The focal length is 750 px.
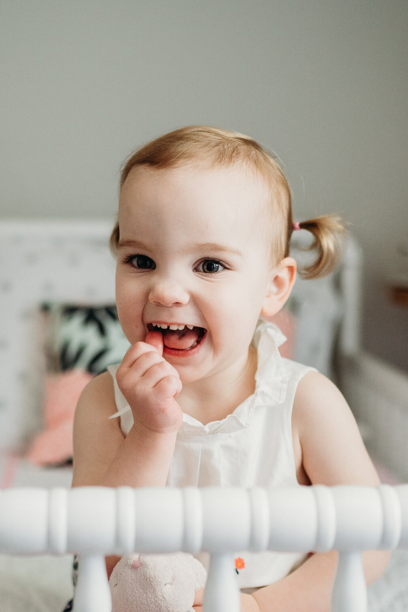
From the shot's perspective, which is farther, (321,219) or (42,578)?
(42,578)

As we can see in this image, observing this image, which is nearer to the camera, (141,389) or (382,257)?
(141,389)

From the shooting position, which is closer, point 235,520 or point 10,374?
point 235,520

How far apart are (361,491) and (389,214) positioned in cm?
169

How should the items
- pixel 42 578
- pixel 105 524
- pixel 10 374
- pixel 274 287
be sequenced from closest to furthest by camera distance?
pixel 105 524 < pixel 274 287 < pixel 42 578 < pixel 10 374

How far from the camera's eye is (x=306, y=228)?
838mm

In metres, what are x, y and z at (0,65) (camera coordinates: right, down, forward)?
(-0.52, -0.61, 1.92)

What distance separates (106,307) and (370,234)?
2.69 feet

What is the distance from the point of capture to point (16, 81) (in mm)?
1927

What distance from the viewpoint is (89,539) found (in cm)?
43

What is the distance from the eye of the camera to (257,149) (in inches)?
29.4

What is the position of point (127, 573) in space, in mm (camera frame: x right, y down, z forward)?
(-68, 237, 648)

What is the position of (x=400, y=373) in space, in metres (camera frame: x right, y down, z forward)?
(0.45, 0.16, 1.74)

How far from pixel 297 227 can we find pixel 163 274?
207mm

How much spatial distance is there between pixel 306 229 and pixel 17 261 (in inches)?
41.5

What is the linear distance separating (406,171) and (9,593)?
152 centimetres

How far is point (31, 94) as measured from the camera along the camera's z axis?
1935mm

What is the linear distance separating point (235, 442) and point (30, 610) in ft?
1.37

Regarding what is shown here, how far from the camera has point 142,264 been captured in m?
0.70

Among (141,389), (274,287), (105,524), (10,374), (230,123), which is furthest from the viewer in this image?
(230,123)

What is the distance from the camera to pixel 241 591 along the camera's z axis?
78 cm

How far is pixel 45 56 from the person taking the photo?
1927 millimetres

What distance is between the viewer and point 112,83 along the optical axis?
6.40 ft
